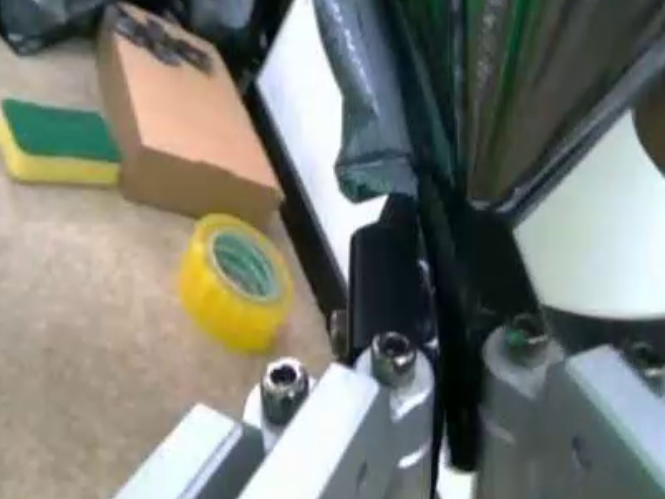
Q1. What distance is the surface at (509, 126) from the camera at?
A1. About 102 mm.

Q2. Which is closer: the surface at (262, 348), the surface at (251, 43)?
A2. the surface at (262, 348)

Q3. Which is the closer of the two, the sponge at (55, 143) or the surface at (70, 393)?
A3. The surface at (70, 393) is closer.

